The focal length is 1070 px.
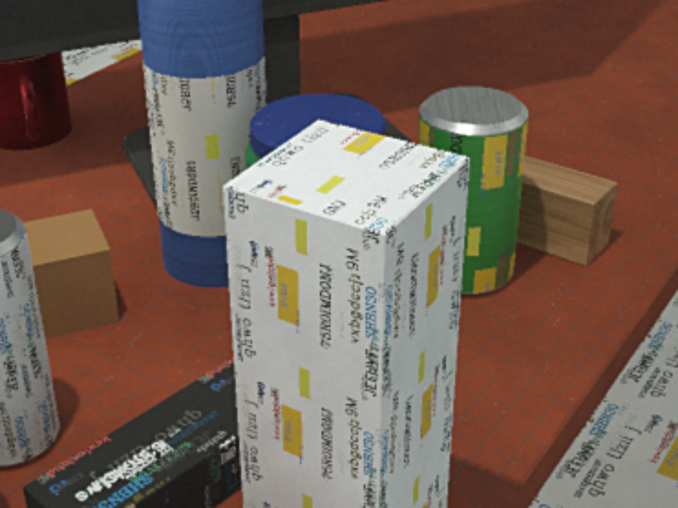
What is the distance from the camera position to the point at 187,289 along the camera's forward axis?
70.5 centimetres

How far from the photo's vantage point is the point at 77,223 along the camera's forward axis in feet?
2.202

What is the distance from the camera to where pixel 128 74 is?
3.353ft

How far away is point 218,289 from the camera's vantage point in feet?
2.315

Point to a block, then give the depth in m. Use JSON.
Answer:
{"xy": [565, 211], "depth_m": 0.719}

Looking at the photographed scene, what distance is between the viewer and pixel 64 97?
89.2cm

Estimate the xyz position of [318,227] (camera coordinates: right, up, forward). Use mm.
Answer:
(-7, 10, 386)

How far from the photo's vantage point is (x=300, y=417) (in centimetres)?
44.0

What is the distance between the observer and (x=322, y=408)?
1.411 feet

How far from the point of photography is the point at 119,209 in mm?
797
